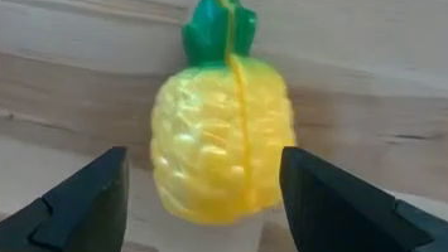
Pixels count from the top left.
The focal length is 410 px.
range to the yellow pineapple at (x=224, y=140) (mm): 121
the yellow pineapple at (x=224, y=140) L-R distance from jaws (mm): 4 right
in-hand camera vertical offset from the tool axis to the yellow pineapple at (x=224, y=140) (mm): 2 up
